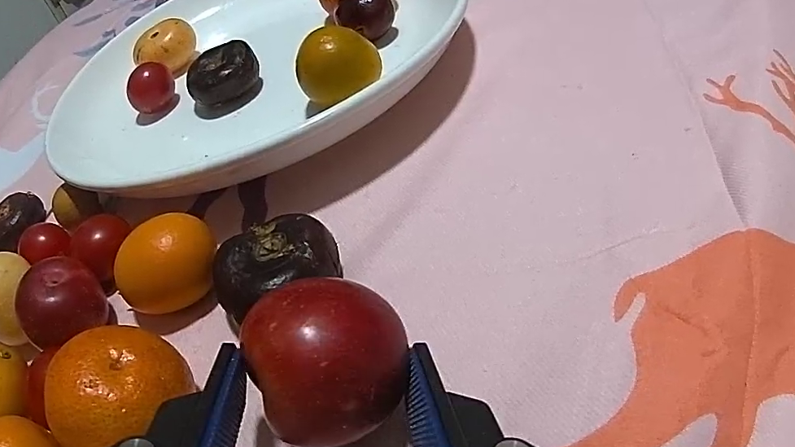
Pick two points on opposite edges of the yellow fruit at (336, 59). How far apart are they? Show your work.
True size ≈ 3.6 cm
Edges: (298, 82), (369, 41)
Size in pixels = √((369 − 298)² + (82 − 41)²) = 82 px
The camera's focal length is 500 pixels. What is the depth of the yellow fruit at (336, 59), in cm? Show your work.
Depth = focal length × true size ÷ size in pixels = 500 × 3.6 ÷ 82 = 22.0 cm
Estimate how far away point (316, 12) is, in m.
0.317
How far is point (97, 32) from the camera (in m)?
0.496
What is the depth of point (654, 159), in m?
0.158
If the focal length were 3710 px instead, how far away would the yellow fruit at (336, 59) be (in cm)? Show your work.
Depth = focal length × true size ÷ size in pixels = 3710 × 3.6 ÷ 82 = 162.9 cm
